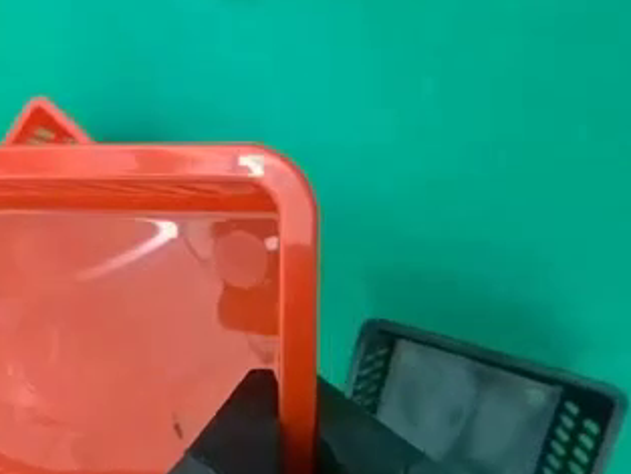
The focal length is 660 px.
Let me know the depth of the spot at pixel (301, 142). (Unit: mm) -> 350 millimetres.
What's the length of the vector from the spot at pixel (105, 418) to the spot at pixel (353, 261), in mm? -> 210 millimetres.
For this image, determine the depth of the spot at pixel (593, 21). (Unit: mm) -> 319 millimetres.
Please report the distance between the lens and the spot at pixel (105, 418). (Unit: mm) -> 147 millimetres.
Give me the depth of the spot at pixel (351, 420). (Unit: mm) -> 82 millimetres.
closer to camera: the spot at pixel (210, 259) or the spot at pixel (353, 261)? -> The spot at pixel (210, 259).
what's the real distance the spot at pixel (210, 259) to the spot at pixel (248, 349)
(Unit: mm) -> 21 millimetres.
